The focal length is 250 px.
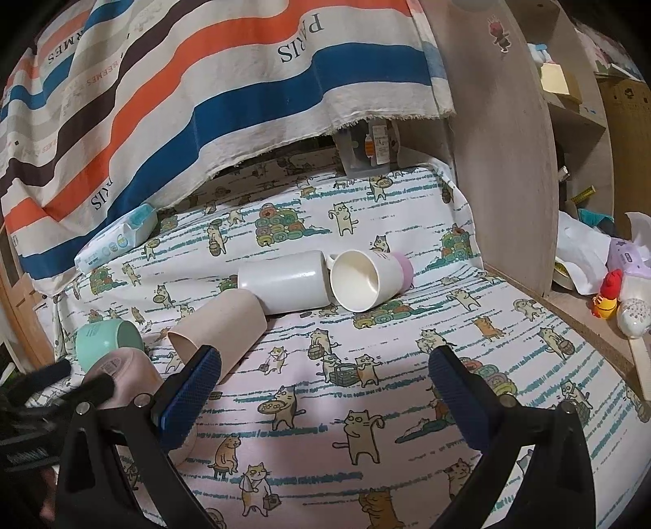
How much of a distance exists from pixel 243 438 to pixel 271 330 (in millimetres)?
161

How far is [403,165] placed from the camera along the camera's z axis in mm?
378

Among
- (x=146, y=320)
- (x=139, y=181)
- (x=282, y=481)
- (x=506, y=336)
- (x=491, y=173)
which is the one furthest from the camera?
(x=146, y=320)

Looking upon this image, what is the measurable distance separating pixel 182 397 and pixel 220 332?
0.180 m

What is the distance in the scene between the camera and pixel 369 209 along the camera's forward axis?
0.374 m

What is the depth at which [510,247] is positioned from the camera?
0.899 ft

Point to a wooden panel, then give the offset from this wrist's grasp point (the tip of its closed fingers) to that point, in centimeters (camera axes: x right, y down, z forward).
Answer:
(505, 163), offset (23.0, -18.0, 10.8)

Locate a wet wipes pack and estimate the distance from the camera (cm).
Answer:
(118, 240), 33.3 cm

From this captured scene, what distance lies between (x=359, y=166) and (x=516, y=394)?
34.9cm

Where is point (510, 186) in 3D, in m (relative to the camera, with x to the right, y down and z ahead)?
(0.238, -0.114, 0.244)

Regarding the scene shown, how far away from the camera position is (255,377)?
0.240 metres

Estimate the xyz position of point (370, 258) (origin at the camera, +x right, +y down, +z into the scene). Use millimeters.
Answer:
(52, -19, 288)

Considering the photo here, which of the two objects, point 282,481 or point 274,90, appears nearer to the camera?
point 282,481

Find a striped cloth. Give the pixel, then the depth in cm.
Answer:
[204,81], 24.4 cm

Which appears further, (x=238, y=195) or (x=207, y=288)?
(x=238, y=195)

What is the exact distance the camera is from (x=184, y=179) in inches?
14.40

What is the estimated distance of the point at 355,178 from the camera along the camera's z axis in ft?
1.197

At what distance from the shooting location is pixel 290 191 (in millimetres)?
374

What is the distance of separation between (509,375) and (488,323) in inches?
3.10

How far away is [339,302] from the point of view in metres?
0.330
